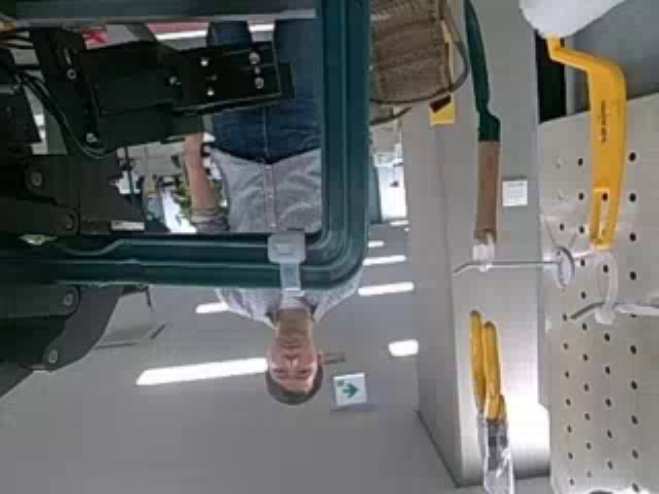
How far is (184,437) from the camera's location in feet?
9.777

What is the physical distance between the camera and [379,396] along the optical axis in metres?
3.072

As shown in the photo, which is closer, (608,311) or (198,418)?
(608,311)

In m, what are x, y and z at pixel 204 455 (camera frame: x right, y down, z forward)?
(-0.808, 1.359, 2.858)

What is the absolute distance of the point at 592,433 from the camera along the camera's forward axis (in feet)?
1.308

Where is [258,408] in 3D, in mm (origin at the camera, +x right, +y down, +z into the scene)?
(-498, 1135, 3105)

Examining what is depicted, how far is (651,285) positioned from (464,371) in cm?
216.6

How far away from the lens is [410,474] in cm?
262.5

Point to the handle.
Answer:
(174,254)

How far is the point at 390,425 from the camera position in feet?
9.498

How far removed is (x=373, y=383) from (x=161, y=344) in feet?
5.863

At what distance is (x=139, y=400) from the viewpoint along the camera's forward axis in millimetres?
3256

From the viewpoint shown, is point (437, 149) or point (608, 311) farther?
point (437, 149)

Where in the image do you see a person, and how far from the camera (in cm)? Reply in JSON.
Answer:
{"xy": [276, 196], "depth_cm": 140.4}

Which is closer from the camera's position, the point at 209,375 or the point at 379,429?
the point at 379,429

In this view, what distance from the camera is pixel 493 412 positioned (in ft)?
1.385

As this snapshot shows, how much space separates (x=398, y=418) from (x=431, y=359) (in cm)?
54.1

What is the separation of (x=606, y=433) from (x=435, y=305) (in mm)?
2246

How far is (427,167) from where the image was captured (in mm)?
2566
